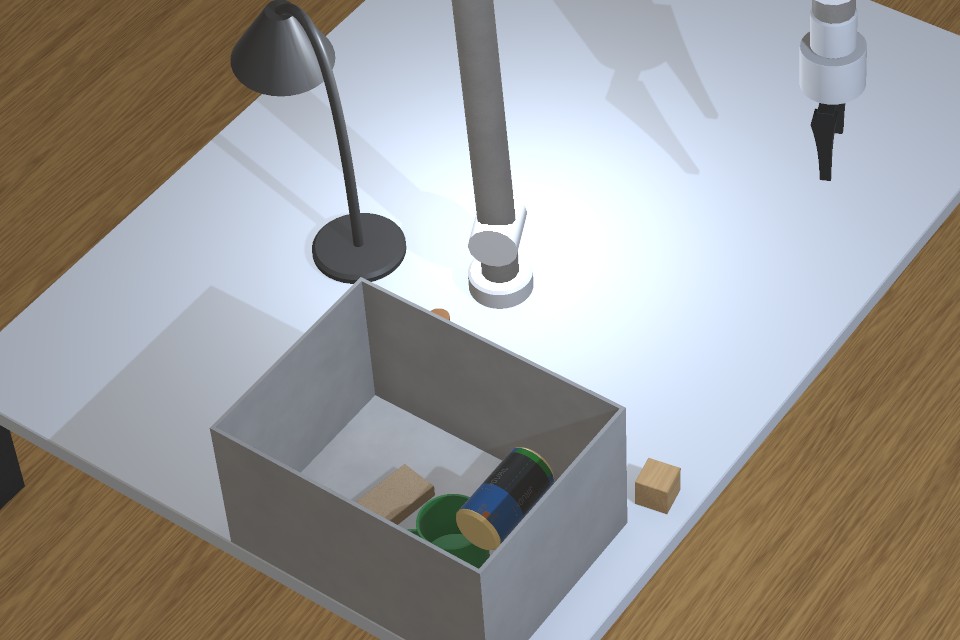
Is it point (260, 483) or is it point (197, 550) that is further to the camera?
point (197, 550)

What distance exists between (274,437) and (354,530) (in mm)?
240

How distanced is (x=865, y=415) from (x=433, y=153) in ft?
3.521

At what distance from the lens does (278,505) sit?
320.1 centimetres

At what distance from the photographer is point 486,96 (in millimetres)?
3336

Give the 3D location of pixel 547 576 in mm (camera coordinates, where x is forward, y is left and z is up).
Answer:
(3183, -81, -308)

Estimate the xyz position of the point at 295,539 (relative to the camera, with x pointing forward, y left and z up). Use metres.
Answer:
(3.231, 0.225, -0.268)

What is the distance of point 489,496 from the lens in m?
3.180

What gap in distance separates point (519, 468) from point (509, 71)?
903mm

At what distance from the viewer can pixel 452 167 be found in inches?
149.19

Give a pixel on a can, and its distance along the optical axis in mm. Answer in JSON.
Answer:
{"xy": [504, 498], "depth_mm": 3181}

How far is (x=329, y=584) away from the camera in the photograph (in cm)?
325.3

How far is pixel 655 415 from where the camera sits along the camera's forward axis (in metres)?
3.451

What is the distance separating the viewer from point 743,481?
4.412 m

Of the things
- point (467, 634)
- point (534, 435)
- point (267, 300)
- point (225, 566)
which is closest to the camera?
point (467, 634)

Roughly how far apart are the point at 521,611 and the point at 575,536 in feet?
0.385

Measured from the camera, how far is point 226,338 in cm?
358.2

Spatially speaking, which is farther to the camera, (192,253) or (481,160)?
(192,253)
